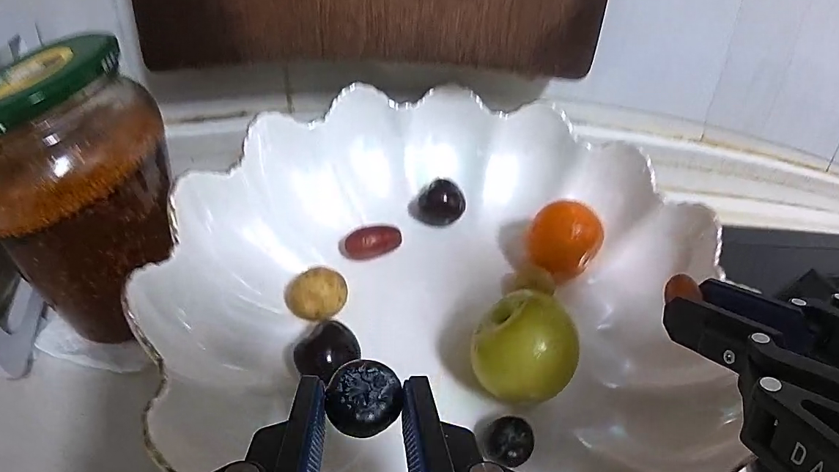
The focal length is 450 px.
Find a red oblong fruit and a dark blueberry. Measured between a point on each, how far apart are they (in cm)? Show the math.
Red oblong fruit: pixel (371, 242), depth ≈ 24.4 cm
Dark blueberry: pixel (363, 400), depth ≈ 11.8 cm
Gap across the image ≈ 5.1 cm
Depth gap = 24.4 − 11.8 = 12.6 cm
Distance = √(gap across the image² + depth gap²) = √(5.1² + 12.6²) = 13.6 cm
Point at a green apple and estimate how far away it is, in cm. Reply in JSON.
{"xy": [524, 344], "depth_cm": 16.6}
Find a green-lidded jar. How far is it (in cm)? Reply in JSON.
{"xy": [68, 186], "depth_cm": 14.6}
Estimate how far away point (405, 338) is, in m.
0.220
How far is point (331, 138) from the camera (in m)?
0.252
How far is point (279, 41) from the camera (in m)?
0.222
